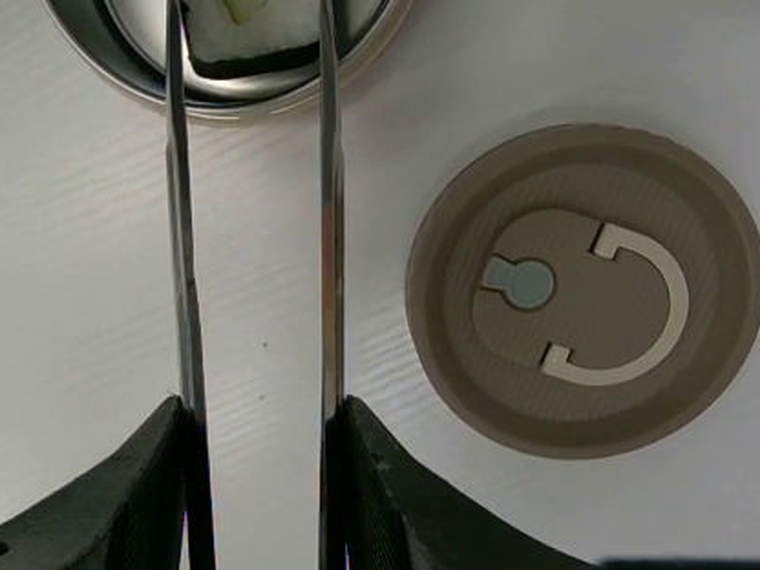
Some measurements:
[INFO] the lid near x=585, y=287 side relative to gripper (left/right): right
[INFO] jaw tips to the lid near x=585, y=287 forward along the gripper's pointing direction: 3.1 in
